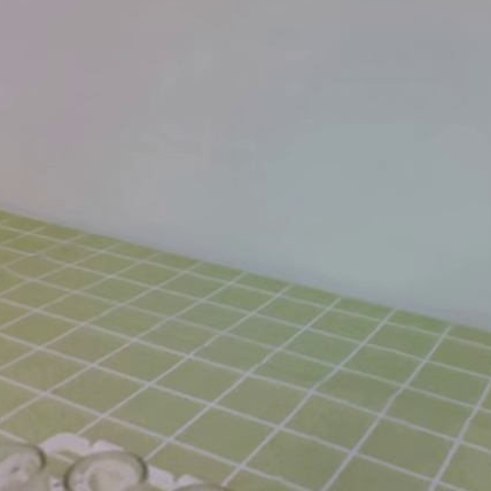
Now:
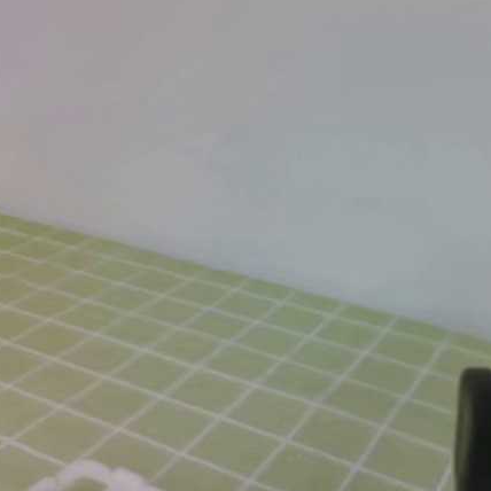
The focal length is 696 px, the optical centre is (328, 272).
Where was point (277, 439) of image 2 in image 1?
[270, 426]
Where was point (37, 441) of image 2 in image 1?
[19, 426]
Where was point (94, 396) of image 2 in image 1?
[81, 383]
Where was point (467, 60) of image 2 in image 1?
[467, 40]
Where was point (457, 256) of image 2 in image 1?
[457, 245]
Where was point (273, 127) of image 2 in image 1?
[269, 115]
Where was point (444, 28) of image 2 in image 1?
[443, 8]
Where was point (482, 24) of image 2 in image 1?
[482, 3]
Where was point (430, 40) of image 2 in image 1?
[429, 21]
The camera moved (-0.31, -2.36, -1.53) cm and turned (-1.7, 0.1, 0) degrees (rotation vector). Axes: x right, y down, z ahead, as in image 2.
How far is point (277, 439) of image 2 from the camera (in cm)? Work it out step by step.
Same point in image 1: (270, 426)
Lens distortion: small
With the camera's turn undone = (270, 426) rotated by (1.7, -0.1, 0) degrees = (269, 404)
Shift in y = 404 - 439 = -35 px
Pixels from centre = 404 - 272 = 132 px
Depth = (focal length * move down - pixels from centre * move ahead) / shift = (696 * (-2.36) - 132 * (-1.53)) / (-35) = (-1642.56 - (-201.96)) / (-35) = -1440.6 / (-35) = 41.2 cm
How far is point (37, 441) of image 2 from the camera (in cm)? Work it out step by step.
Same point in image 1: (19, 426)
Lens distortion: small
With the camera's turn undone = (19, 426) rotated by (1.7, -0.1, 0) degrees = (19, 405)
Shift in y = 405 - 441 = -36 px
Pixels from centre = 405 - 272 = 133 px
Depth = (focal length * move down - pixels from centre * move ahead) / shift = (696 * (-2.36) - 133 * (-1.53)) / (-36) = (-1642.56 - (-203.49)) / (-36) = -1439.07 / (-36) = 40.0 cm
